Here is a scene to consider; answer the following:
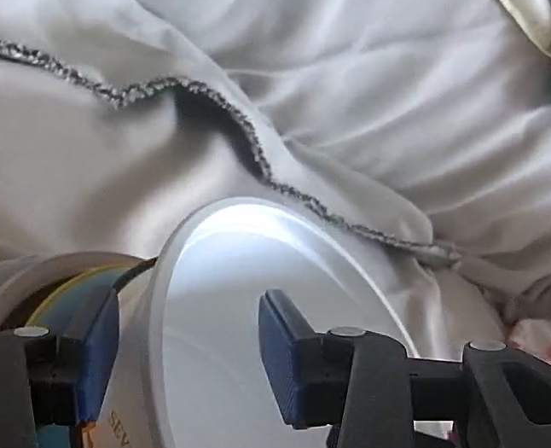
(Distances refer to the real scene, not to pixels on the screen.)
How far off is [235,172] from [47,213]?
0.197 meters

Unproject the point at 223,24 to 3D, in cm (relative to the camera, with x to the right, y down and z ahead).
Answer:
(-4.1, -16.5, 51.1)

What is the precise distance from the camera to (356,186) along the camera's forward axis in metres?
0.668

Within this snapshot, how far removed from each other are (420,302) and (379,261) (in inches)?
2.24

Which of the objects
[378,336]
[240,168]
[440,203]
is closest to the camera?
[378,336]

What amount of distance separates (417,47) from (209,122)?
0.761 ft

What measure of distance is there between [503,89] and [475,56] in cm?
6.8

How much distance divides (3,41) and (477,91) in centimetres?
49.1

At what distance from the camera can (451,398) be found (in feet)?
0.313

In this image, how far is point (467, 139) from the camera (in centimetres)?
70.0

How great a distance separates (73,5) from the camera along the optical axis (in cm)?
42.1

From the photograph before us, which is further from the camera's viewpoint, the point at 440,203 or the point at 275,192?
the point at 440,203

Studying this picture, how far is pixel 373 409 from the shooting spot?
8.3 cm

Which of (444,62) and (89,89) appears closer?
(89,89)

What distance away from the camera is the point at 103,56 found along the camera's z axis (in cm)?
42.4

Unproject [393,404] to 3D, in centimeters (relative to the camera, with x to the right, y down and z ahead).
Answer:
(1.7, 2.5, 8.5)

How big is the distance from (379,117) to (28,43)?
0.373 meters

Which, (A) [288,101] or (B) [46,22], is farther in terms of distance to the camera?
(A) [288,101]

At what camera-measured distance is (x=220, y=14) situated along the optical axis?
503 mm

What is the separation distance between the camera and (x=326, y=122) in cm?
62.9

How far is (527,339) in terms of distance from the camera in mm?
812

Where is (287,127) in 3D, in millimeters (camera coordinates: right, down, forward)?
(12, -94, 625)

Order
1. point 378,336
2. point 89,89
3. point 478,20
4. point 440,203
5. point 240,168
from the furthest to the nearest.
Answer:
point 440,203, point 478,20, point 240,168, point 89,89, point 378,336
